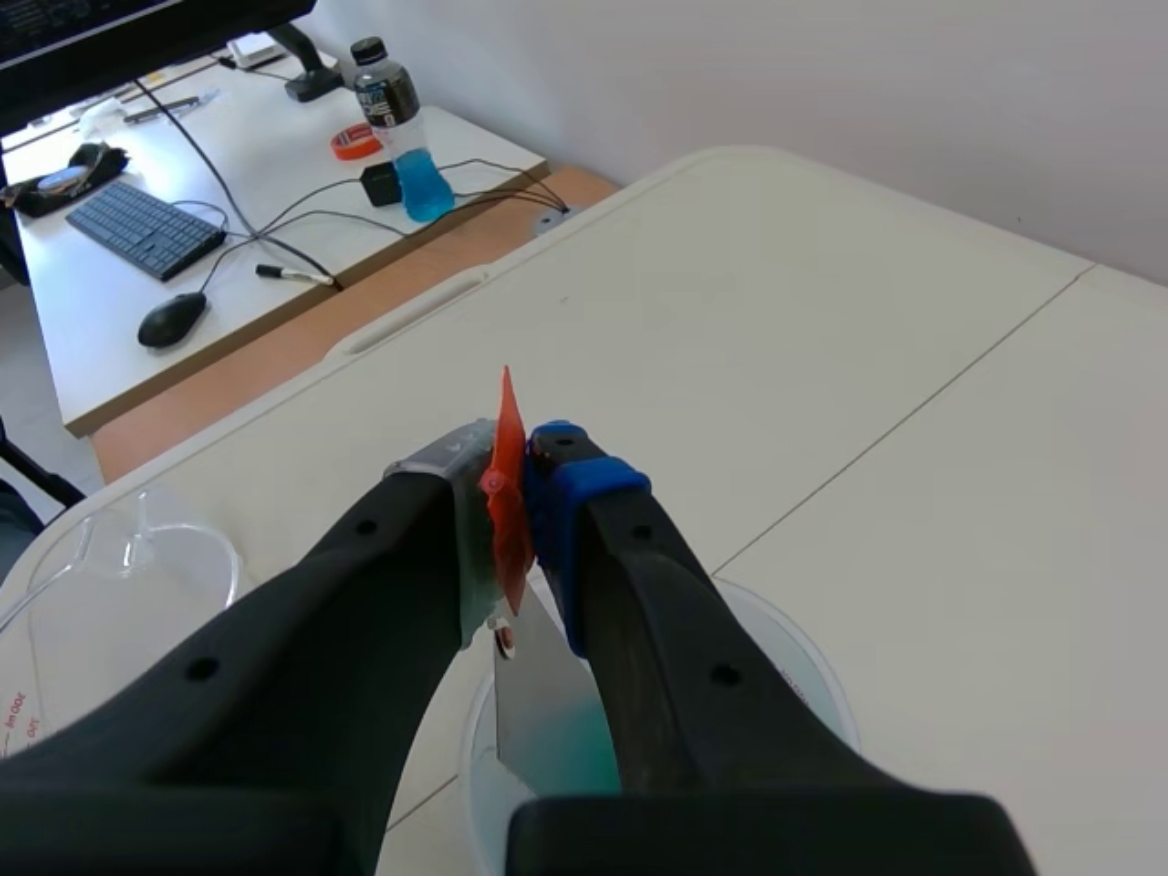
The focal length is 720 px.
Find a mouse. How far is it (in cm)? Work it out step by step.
Location: (168, 323)
Opposite edges: (137, 338), (206, 304)
Size in the image = sqrt((206 - 137)^2 + (338 - 304)^2) = 77 px
Actual size ≈ 9.0 cm
Depth = focal length * actual size / size in the image = 720 * 9.0 / 77 = 84.2 cm
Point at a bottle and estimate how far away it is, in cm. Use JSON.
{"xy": [384, 83], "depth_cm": 83.3}
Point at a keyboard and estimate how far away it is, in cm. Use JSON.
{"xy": [156, 236], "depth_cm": 107.0}
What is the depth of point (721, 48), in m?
0.677
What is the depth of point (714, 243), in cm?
44.9
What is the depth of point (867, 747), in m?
0.244
